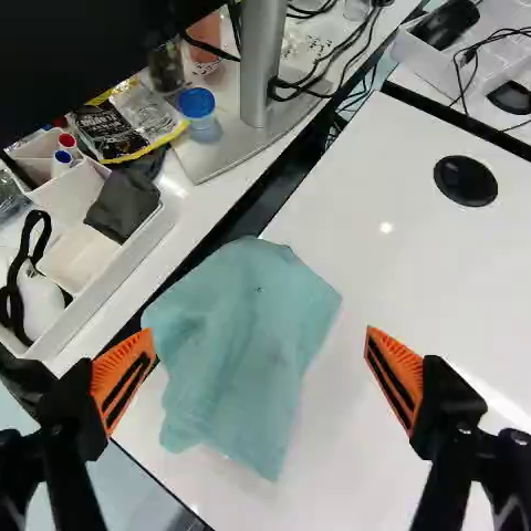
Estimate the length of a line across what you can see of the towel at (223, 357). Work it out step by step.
Actual size ≈ 19.8 cm
Endpoints: (191, 446), (267, 240)
Size in the image = sqrt((267 - 191)^2 + (446 - 240)^2) = 220 px
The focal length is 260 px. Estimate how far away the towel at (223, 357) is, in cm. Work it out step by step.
Depth = focal length * actual size / size in the image = 260 * 19.8 / 220 = 23.4 cm
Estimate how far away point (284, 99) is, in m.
0.419
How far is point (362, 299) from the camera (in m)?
0.288
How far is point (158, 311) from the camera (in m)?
0.239
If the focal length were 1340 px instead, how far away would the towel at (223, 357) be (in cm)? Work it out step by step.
Depth = focal length * actual size / size in the image = 1340 * 19.8 / 220 = 120.6 cm
